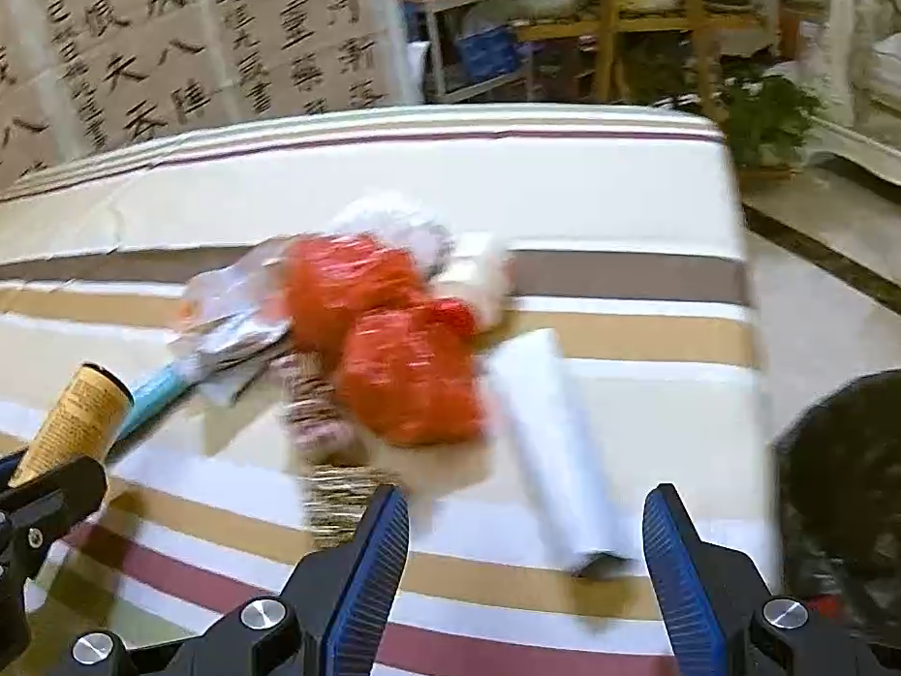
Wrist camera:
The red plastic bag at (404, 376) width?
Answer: 42 mm
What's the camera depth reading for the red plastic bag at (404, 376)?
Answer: 164 mm
